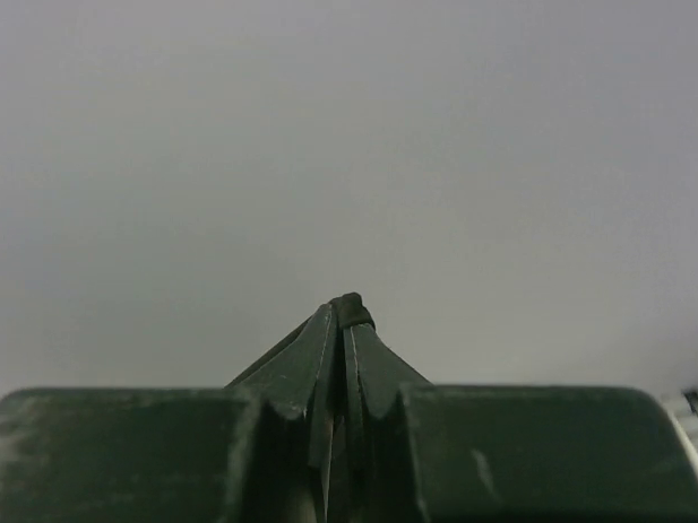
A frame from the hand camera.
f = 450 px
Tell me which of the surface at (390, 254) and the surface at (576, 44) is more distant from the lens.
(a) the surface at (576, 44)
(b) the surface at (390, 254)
b
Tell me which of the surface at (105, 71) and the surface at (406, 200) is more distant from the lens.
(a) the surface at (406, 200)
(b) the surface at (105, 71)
a
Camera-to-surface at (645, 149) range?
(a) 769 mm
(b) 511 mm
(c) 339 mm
c
